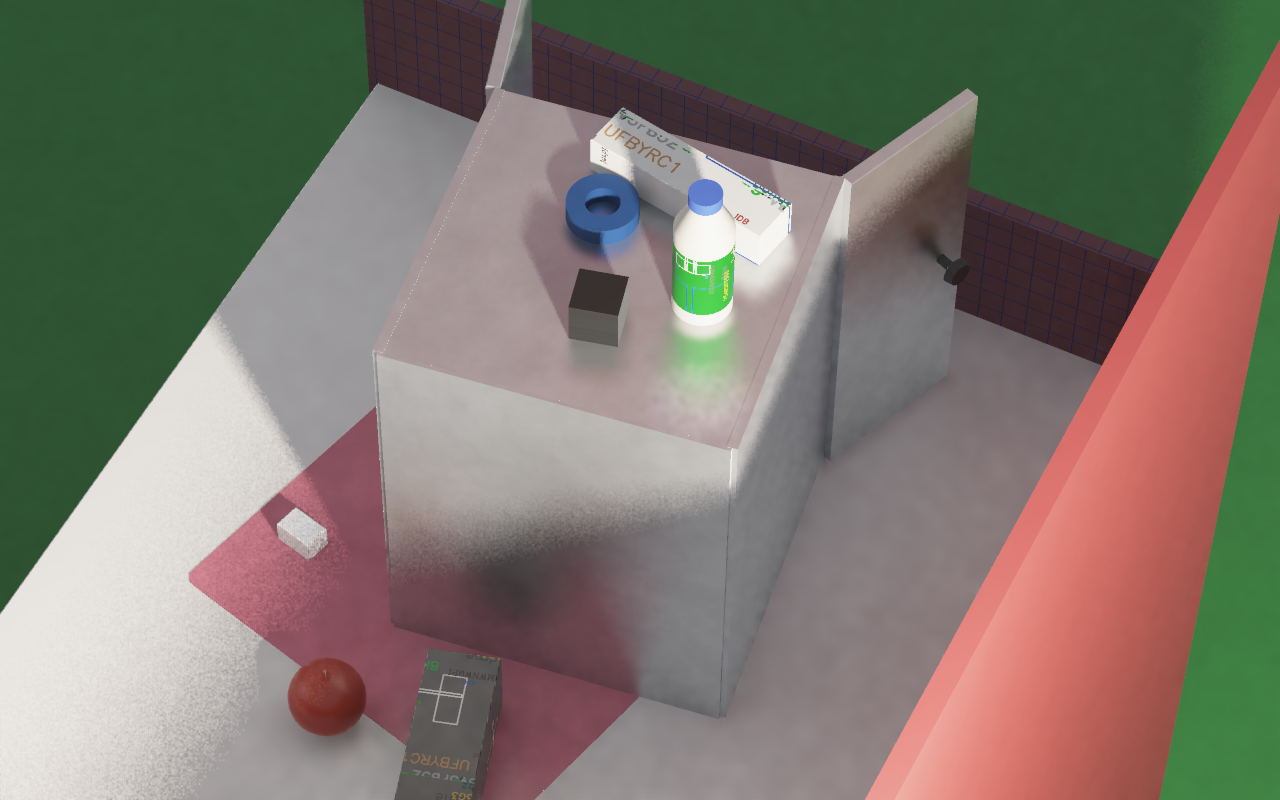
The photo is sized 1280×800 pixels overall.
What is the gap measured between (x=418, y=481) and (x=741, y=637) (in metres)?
0.35

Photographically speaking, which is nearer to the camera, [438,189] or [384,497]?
[384,497]

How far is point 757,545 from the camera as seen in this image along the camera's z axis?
3.87 m

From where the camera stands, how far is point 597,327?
3669 millimetres

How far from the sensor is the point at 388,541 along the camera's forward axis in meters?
3.91

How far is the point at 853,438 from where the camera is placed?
4.14 metres

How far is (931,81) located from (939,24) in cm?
10.1

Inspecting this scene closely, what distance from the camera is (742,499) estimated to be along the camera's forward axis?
371.6 centimetres

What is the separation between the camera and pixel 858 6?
5639 millimetres

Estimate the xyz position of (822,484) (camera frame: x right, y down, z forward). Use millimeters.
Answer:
(177, 82, 4122)

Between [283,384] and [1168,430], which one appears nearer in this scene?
[1168,430]

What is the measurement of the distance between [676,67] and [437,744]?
189.2cm

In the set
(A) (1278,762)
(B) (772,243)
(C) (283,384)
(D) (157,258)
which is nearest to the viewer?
(B) (772,243)

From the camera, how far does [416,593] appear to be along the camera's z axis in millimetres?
3958

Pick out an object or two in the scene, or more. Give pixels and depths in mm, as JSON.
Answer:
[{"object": "block", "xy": [598, 307], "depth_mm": 3655}]

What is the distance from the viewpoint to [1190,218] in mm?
3584

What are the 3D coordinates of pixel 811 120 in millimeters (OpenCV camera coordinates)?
(223, -364, 5519)

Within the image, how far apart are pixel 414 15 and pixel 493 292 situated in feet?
2.19
